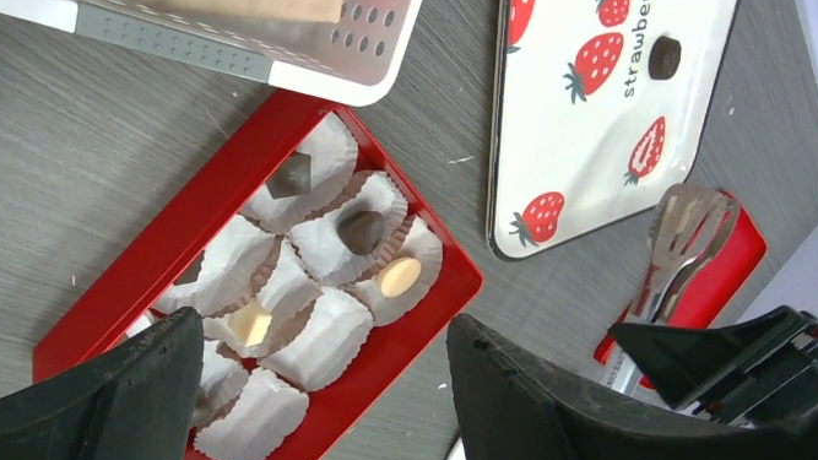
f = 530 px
If a printed copy of the photo were rotated by 180 degrees once, where would the basket at (280, 59) be, left or right? Format: JSON
=> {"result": "right"}
Which image half, right or left, should the arm drop a lid in so it is on the other side from the part of the tray at (594, 134)? Format: JSON
=> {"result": "left"}
To turn away from the basket at (280, 59), should the wrist camera pan right or left? Format: JSON
=> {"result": "right"}
